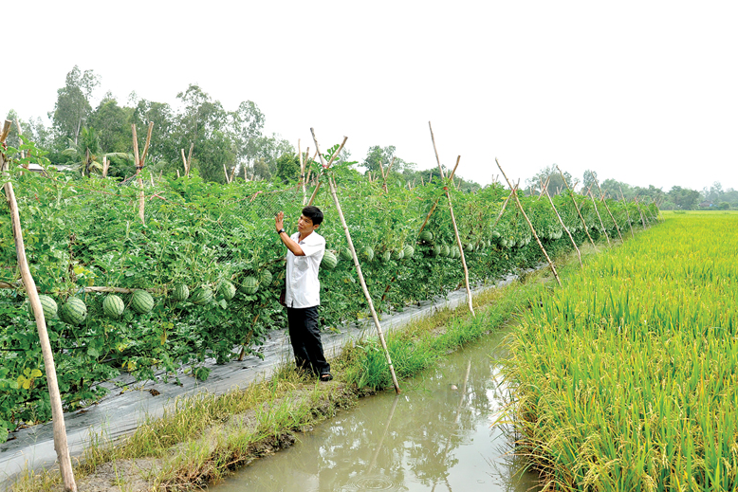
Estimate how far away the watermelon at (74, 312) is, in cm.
304.9
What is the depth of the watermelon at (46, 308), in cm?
284.0
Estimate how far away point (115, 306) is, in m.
3.24
